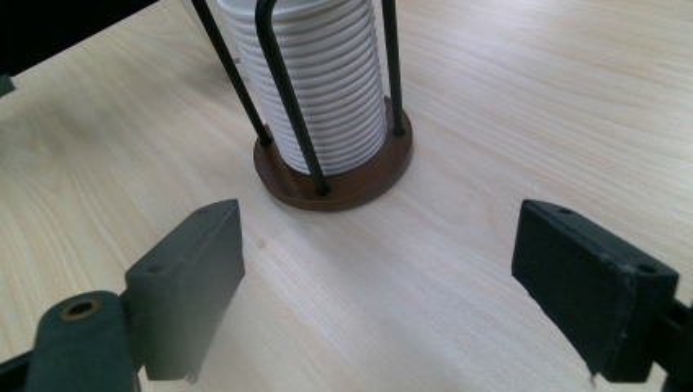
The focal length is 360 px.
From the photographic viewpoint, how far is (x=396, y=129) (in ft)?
0.740

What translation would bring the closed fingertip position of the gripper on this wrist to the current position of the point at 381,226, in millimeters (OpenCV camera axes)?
(12, 11, 92)

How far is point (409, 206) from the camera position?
0.209 meters

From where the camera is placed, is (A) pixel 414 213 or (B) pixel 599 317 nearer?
(B) pixel 599 317

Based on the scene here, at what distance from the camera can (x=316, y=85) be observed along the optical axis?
16.9cm

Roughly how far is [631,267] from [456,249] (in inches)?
4.97

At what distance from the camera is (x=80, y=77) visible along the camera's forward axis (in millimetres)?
375

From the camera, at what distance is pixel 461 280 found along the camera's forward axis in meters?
0.178

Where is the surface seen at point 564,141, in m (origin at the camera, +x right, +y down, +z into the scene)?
(0.135, -0.033, 0.218)

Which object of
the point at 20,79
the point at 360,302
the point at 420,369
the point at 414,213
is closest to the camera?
the point at 420,369

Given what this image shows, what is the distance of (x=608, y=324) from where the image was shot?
0.067m

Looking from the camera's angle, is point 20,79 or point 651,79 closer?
point 651,79

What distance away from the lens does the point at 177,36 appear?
1.283ft

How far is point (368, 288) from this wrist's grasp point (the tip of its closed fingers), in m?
0.083

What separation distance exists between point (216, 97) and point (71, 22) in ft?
1.733

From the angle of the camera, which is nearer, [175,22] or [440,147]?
[440,147]

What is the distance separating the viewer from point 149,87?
1.108 feet

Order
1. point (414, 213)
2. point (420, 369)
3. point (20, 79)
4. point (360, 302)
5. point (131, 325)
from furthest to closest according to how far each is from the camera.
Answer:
point (20, 79)
point (414, 213)
point (360, 302)
point (420, 369)
point (131, 325)

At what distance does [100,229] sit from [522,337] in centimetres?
26.2

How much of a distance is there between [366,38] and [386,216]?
0.096m

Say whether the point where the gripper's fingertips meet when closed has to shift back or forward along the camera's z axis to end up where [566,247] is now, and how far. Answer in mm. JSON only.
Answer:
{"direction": "back", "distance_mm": 36}

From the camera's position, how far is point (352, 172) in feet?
0.704

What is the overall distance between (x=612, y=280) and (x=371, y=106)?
0.491 feet

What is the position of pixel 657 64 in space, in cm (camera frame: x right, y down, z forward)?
(21.5, -9.0, 24.3)

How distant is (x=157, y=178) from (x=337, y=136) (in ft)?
0.490

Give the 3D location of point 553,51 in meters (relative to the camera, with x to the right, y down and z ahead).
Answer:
(0.158, -0.110, 0.269)

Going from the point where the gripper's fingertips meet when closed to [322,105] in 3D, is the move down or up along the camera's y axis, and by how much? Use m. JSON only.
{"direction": "up", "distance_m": 0.052}
